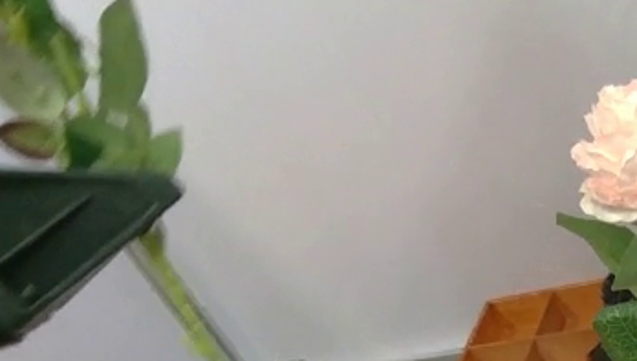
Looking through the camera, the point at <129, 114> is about 36.4 cm away.
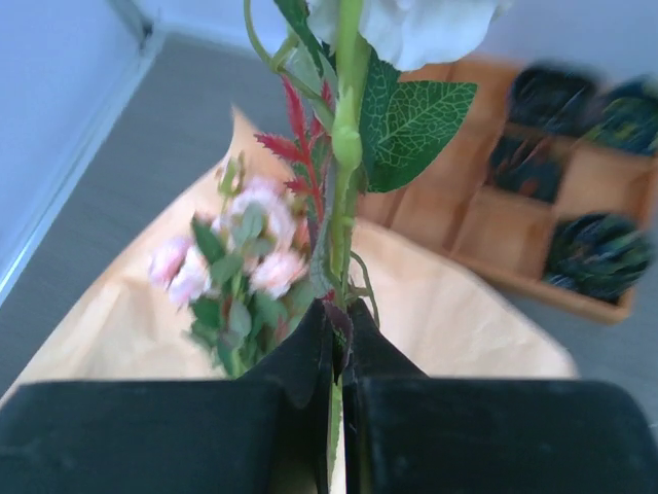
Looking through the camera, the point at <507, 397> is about 3.2 cm away.
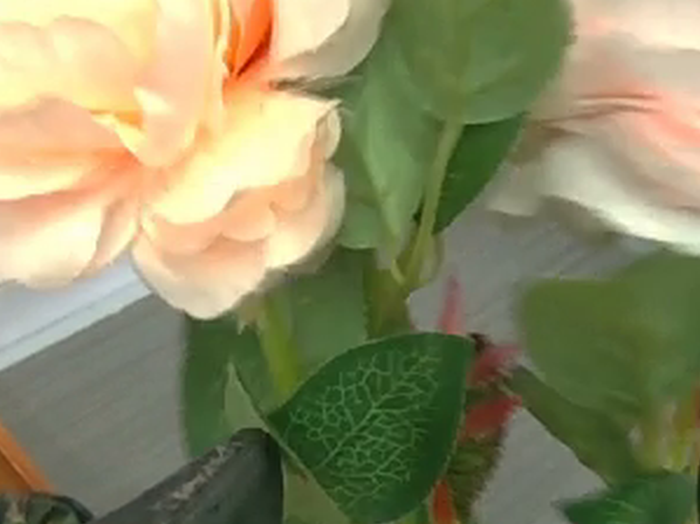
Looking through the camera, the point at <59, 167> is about 11.8 cm away.
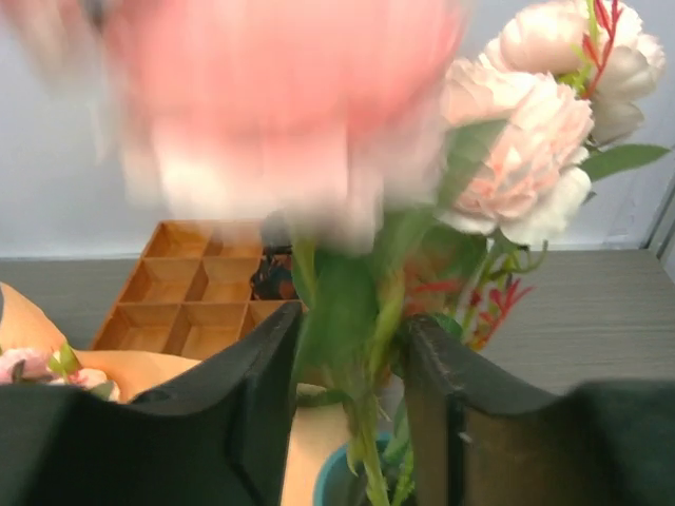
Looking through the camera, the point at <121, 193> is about 67.5 cm away.
